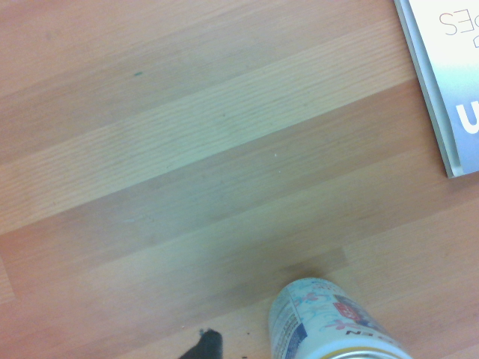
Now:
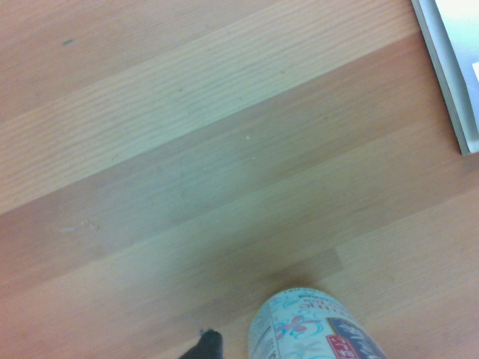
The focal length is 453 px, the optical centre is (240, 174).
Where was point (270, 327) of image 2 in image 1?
[289, 301]
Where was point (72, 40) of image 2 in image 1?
[142, 72]
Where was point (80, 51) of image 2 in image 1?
[147, 82]
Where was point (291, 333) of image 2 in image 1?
[306, 302]
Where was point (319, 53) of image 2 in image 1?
[336, 91]
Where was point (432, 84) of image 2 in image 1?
[425, 120]
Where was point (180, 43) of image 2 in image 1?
[226, 78]
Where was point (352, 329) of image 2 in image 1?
[352, 303]
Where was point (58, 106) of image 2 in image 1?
[127, 123]
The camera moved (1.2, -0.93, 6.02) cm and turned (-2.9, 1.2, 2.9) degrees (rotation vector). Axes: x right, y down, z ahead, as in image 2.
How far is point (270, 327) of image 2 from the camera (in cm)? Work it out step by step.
In image 1: (289, 301)
Lens distortion: small
Corrected for the turn = (289, 301) rotated by (2.9, -1.2, -2.9) degrees = (285, 274)
Disparity in y = 274 - 327 = -53 px
Pixels from centre = 274 - 174 = 100 px
Depth = (focal length * move down - pixels from centre * move ahead) / disparity = (453 * (-0.93) - 100 * 6.02) / (-53) = (-421.29 - 602) / (-53) = -1023.29 / (-53) = 19.3 cm
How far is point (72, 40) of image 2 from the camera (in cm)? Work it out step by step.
In image 1: (142, 72)
Lens distortion: small
Corrected for the turn = (142, 72) rotated by (2.9, -1.2, -2.9) degrees = (125, 53)
Disparity in x = 125 - 72 = 53 px
Pixels from centre = 125 - 240 = -115 px
Depth = (focal length * move right - pixels from centre * move ahead) / disparity = (453 * 1.2 - (-115) * 6.02) / 53 = (543.6 - (-692.3)) / 53 = 1235.9 / 53 = 23.3 cm
